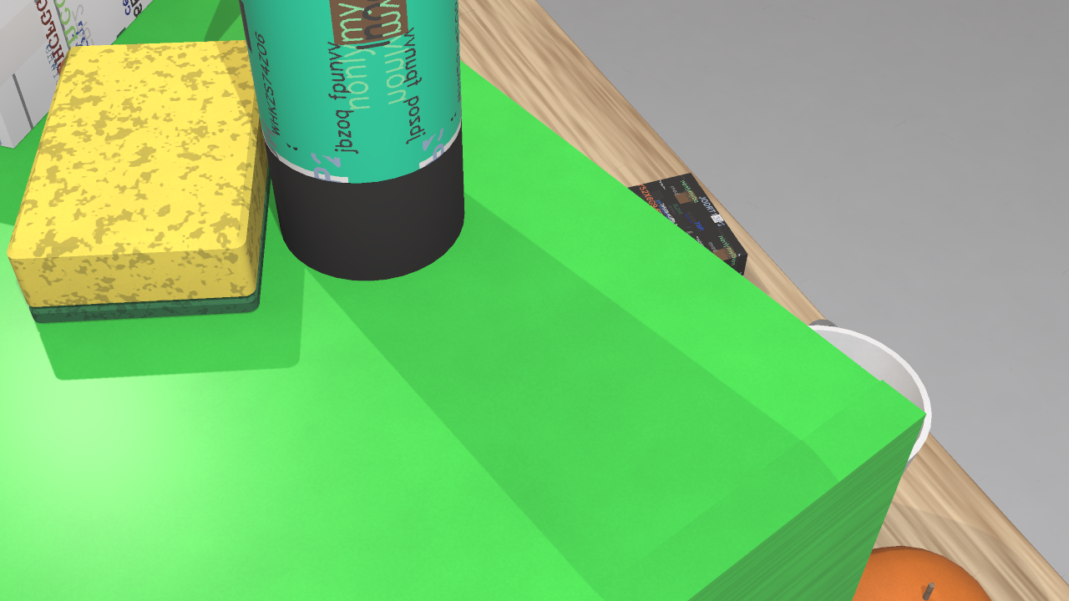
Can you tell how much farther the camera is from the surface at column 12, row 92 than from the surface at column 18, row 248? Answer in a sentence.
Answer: Behind the surface at column 18, row 248, at a greater camera distance, sits the surface at column 12, row 92, by 0.067 m.
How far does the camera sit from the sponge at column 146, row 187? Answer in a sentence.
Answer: In this image, the depth of the sponge at column 146, row 187 is roughly 0.363 m.
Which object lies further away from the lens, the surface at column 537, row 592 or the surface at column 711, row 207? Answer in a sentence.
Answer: When the surface at column 537, row 592 and the surface at column 711, row 207 are compared by camera distance, the farther is the surface at column 711, row 207.
